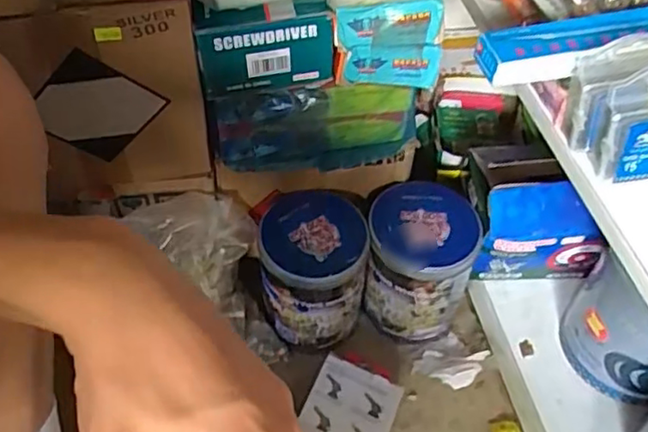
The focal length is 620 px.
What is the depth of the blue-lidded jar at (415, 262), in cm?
68.5
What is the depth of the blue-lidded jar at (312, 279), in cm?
68.4
